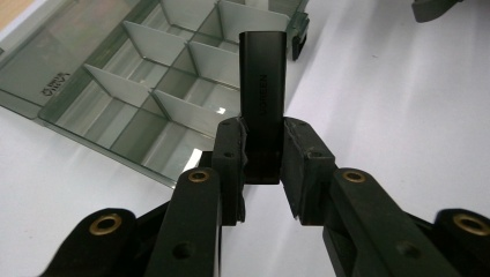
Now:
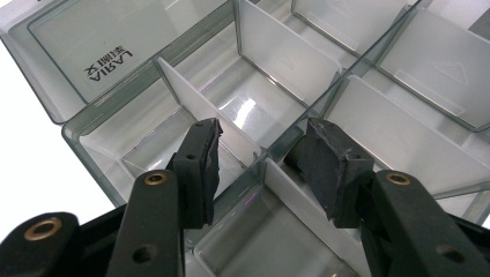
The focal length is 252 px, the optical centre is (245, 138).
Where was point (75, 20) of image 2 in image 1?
[21, 69]
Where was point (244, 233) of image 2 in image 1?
[169, 150]
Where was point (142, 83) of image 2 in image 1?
[81, 83]
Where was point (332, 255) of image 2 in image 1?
hidden
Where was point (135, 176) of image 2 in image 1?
[94, 144]
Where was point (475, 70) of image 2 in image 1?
[261, 24]
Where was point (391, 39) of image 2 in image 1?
[220, 21]
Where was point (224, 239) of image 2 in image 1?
[158, 157]
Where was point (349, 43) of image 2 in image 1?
[207, 31]
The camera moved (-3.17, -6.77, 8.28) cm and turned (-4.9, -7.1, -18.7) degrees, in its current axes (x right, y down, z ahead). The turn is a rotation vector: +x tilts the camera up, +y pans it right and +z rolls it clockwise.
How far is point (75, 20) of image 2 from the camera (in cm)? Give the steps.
Match in image 1: (21, 69)
Lens distortion: small
Without the rotation = (21, 69) rotated by (4.9, 7.1, 18.7) degrees = (98, -8)
Disparity in y = -8 − 20 = -28 px
Pixels from centre = -8 − 138 = -146 px
Depth = (focal length × move down − pixels from centre × move ahead) / disparity = (252 × (-6.77) − (-146) × 8.28) / (-28) = (-1706.04 − (-1208.88)) / (-28) = -497.16 / (-28) = 17.8 cm
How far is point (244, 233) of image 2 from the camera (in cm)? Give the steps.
Match in image 1: (169, 150)
Lens distortion: small
Without the rotation = (169, 150) rotated by (4.9, 7.1, 18.7) degrees = (205, 109)
Disparity in y = 109 − 233 = -124 px
Pixels from centre = 109 − 138 = -29 px
Depth = (focal length × move down − pixels from centre × move ahead) / disparity = (252 × (-6.77) − (-29) × 8.28) / (-124) = (-1706.04 − (-240.12)) / (-124) = -1465.92 / (-124) = 11.8 cm
